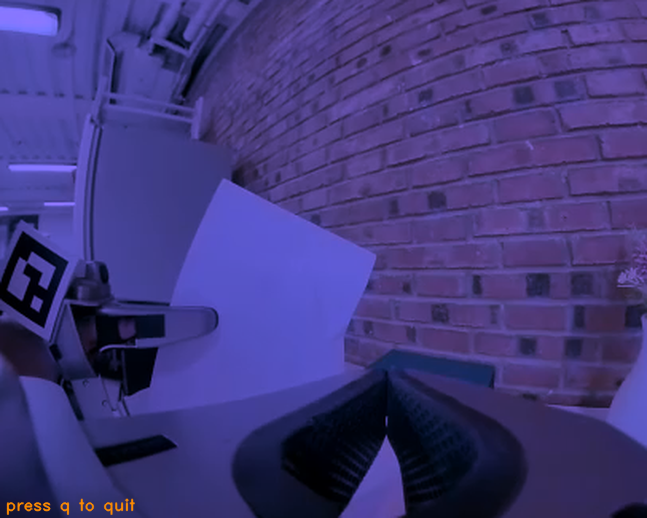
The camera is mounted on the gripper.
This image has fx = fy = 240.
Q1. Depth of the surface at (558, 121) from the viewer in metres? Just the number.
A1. 0.257

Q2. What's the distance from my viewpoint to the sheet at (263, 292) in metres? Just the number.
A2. 0.270

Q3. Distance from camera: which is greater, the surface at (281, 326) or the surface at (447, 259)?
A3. surface at (447, 259)

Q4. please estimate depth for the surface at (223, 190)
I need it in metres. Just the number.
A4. 0.258

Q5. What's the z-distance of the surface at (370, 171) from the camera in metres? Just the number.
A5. 0.567

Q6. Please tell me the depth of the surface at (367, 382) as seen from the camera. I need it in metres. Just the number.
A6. 0.094

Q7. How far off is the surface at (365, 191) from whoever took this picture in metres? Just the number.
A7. 0.581

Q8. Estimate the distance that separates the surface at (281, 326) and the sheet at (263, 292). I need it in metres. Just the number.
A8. 0.043

